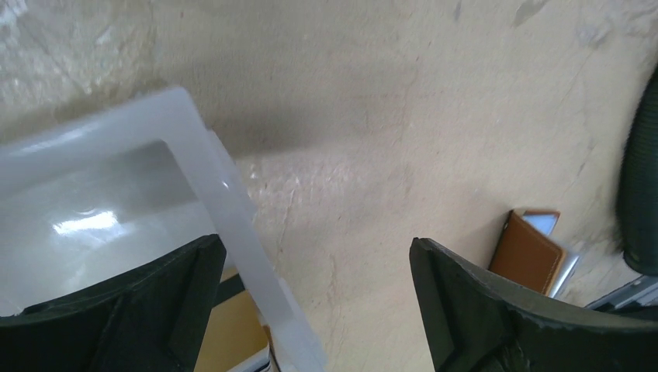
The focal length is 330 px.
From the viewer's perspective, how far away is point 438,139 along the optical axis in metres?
0.234

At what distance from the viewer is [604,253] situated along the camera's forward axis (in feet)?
1.449

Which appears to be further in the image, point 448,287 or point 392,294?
point 392,294

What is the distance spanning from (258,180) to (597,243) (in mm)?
452

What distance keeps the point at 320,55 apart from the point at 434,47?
0.078m

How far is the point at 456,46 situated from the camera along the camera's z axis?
21.3 cm

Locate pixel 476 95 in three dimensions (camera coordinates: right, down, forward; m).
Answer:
(0.101, -0.066, 0.236)

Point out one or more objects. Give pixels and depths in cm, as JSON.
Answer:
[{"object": "plastic box", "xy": [117, 186], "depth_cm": 15.5}]

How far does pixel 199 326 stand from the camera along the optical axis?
12.2 cm

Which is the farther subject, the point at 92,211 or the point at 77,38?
the point at 92,211

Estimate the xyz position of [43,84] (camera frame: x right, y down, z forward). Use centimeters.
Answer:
(-11.6, -4.1, 13.1)

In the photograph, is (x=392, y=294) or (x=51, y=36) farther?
(x=392, y=294)

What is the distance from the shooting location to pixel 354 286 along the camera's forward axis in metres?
0.250

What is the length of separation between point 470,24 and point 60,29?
215 mm

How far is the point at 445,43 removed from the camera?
20.8 centimetres

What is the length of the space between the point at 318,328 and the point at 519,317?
20.5 centimetres

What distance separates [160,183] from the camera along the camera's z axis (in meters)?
0.163

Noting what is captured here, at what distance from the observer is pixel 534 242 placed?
257mm
